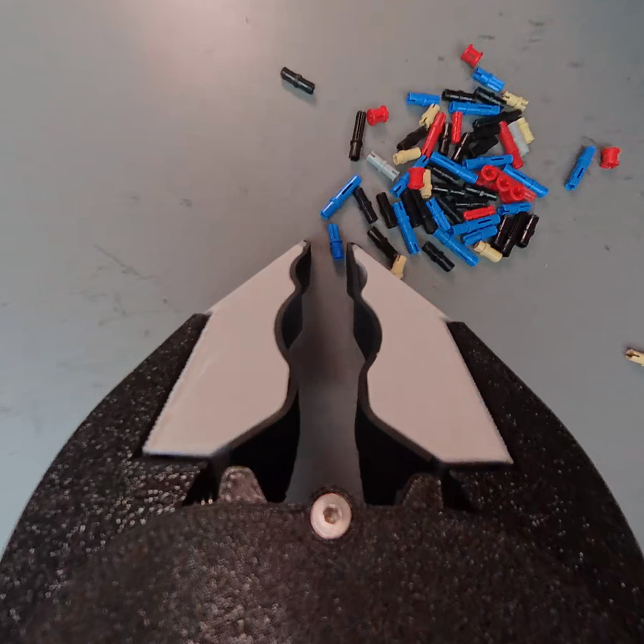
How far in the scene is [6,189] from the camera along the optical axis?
0.458ft

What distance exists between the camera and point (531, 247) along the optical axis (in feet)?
0.536

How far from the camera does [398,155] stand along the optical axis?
153 mm

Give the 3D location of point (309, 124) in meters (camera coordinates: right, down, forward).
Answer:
(-0.006, -0.091, 0.154)

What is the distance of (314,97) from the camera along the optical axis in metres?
0.154

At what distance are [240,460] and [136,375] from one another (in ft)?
0.103

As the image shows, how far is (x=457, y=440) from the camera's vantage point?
69mm

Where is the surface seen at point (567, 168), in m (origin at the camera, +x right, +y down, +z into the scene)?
(0.122, -0.077, 0.167)

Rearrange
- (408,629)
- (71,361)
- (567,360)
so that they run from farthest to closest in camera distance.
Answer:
(567,360), (71,361), (408,629)

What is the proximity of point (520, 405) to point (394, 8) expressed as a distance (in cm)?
19.2

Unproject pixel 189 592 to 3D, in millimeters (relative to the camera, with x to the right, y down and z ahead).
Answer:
(-16, 33, 48)

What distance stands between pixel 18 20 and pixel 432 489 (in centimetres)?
22.8

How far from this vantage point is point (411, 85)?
0.160m

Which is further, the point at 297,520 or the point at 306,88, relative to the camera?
the point at 306,88

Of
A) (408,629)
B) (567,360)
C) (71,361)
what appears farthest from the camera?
(567,360)

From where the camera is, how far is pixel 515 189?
15.7cm

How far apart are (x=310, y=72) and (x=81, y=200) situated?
11.5 cm

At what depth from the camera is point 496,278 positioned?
0.161m

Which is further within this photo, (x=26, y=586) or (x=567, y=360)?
(x=567, y=360)

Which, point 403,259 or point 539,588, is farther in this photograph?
point 403,259

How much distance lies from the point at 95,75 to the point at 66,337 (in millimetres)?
111

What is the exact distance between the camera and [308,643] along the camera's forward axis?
0.147ft

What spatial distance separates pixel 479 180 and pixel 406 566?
0.520 feet
